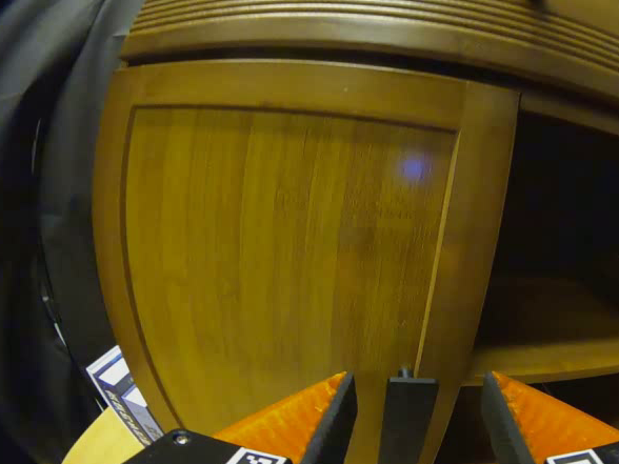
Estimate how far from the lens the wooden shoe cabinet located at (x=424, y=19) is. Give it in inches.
5.2
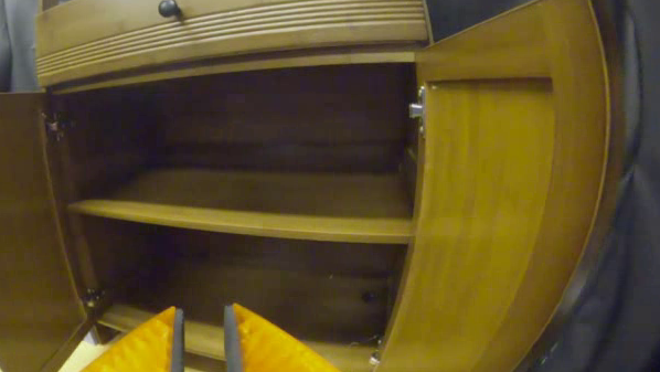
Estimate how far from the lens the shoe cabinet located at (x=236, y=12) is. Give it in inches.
12.2
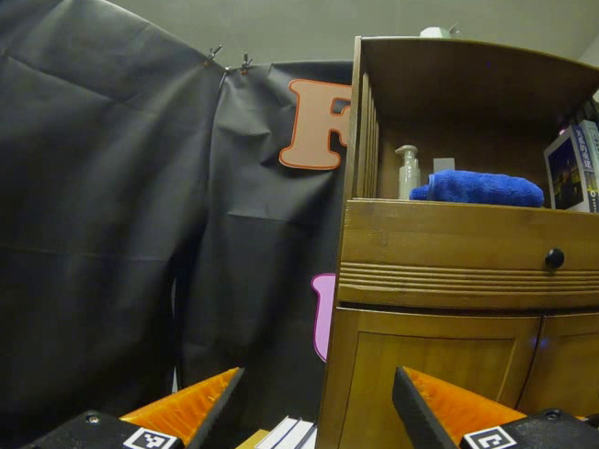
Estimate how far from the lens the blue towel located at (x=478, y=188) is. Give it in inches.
13.1
